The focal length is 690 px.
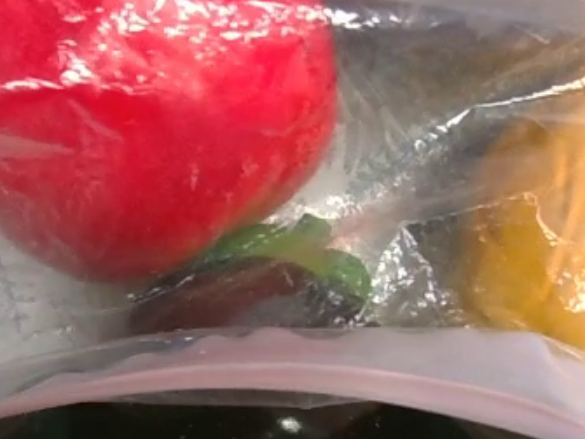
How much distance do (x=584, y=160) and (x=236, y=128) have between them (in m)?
0.097

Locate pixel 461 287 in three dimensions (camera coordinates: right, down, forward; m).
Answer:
(0.040, 0.016, 0.163)

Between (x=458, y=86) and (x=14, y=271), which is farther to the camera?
(x=458, y=86)

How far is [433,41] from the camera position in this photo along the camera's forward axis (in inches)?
6.73

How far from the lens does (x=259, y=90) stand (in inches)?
4.53

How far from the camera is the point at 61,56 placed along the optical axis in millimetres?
108

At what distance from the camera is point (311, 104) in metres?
0.121

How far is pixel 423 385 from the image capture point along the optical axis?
117 millimetres

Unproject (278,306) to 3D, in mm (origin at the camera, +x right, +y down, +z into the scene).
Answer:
(-3, 17, 135)

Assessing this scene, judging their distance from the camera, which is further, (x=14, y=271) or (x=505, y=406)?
(x=14, y=271)

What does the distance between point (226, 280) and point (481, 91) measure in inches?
3.26

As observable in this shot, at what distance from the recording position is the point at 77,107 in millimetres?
109

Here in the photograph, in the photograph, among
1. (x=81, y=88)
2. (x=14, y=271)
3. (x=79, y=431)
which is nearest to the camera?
(x=81, y=88)

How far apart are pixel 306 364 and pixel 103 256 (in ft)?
0.132

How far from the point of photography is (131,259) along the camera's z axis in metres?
0.121

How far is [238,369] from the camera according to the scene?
109 millimetres

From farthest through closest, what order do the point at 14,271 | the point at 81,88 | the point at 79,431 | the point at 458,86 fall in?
the point at 458,86 → the point at 14,271 → the point at 79,431 → the point at 81,88

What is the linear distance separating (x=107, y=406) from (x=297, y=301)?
0.042m

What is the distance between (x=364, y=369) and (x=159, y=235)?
42 mm

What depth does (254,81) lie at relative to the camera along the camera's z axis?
0.376 ft

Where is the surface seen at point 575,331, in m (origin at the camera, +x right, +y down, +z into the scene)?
(0.065, 0.026, 0.159)

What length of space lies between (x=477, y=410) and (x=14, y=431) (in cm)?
7.2

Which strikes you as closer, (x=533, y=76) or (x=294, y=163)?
(x=294, y=163)
